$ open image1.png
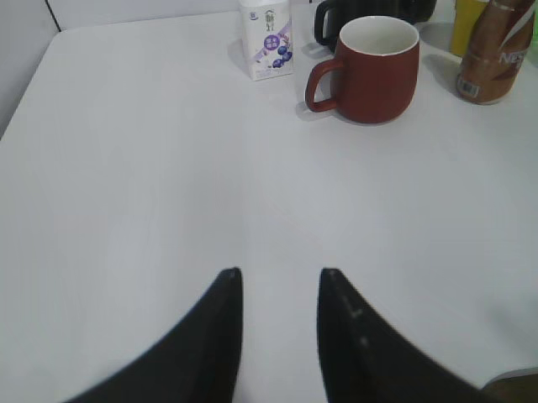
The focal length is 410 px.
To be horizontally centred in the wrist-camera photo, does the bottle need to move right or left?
left
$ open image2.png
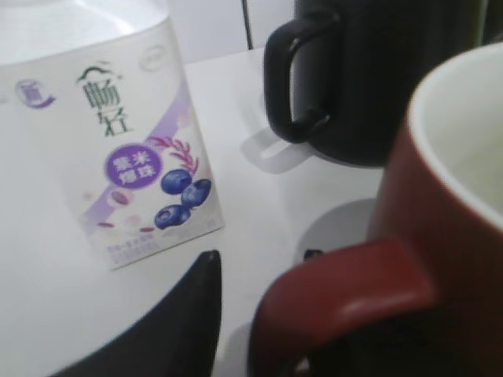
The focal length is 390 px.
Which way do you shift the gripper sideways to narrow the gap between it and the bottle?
left
